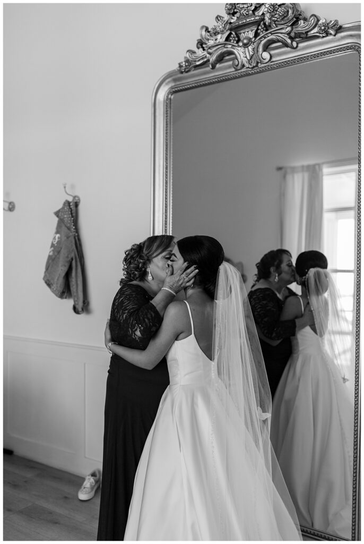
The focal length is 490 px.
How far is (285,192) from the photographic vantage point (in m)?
2.19

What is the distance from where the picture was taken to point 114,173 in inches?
109

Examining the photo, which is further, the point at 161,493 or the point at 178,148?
the point at 178,148

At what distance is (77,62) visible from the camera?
9.62 ft

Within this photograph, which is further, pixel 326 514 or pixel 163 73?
pixel 163 73

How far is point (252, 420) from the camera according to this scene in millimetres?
1806

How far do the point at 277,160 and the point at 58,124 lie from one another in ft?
5.01

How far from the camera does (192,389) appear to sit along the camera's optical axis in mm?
1840

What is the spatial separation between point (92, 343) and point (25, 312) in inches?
26.3

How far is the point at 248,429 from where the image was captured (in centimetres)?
179

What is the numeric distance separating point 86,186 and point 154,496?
1819 millimetres

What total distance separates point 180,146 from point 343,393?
1410mm

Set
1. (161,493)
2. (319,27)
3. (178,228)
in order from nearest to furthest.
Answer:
1. (161,493)
2. (319,27)
3. (178,228)

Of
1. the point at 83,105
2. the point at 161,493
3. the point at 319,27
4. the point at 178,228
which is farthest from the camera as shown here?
the point at 83,105

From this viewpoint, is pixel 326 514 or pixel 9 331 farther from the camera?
pixel 9 331

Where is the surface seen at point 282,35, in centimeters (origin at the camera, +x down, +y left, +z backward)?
(-103, -44, -213)

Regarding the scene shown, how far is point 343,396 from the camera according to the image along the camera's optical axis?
2.06 meters

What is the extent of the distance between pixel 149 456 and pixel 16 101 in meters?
2.56

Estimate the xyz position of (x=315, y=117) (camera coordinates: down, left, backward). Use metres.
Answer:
(-0.67, -0.58, -2.11)

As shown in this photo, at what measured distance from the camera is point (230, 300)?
1.80 m

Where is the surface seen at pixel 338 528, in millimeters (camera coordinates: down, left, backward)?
(1098, -669, -2086)

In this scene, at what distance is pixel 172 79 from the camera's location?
2.49 metres

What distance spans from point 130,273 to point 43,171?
1.39 metres
